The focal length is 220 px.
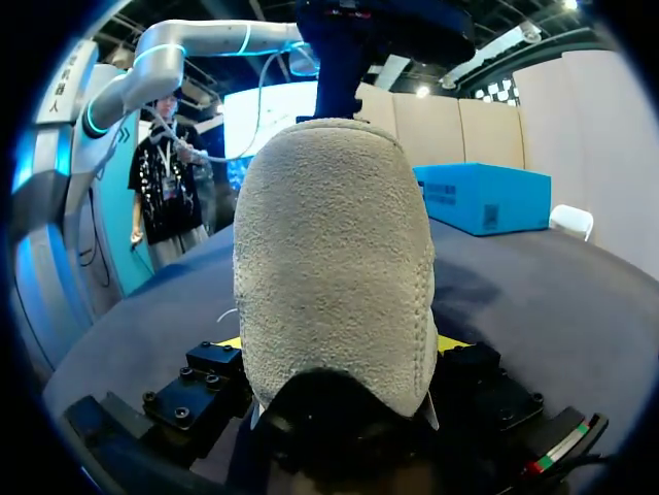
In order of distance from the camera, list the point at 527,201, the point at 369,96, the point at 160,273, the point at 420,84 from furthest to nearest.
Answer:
1. the point at 420,84
2. the point at 369,96
3. the point at 527,201
4. the point at 160,273

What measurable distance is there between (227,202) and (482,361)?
2312 mm

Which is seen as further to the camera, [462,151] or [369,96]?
[462,151]

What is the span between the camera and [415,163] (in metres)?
2.12

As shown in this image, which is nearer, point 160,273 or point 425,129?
point 160,273

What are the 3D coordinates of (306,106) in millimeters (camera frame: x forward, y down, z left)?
(1523, -1250, 322)

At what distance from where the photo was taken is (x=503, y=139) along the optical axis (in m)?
1.76

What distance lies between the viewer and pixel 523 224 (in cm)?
36.8

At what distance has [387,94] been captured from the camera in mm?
1838

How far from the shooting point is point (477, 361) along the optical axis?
62mm

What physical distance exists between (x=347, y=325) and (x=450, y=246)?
32.1 centimetres

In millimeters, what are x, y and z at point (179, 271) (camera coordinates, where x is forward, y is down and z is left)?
(316, 33, 304)

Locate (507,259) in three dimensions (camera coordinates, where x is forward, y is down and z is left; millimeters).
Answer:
(254, 8, -239)

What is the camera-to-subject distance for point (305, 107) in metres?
1.52

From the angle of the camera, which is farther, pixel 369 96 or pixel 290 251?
pixel 369 96

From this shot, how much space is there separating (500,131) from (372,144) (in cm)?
283.9

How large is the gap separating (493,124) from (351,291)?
2850 mm

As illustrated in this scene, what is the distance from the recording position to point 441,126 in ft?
6.38

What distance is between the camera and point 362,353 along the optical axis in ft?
0.17

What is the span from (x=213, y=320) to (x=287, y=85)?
6.538ft

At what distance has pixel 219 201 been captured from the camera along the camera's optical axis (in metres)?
1.93

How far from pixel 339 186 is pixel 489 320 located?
0.17m

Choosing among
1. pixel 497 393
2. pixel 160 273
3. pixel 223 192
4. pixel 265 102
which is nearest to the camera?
pixel 497 393
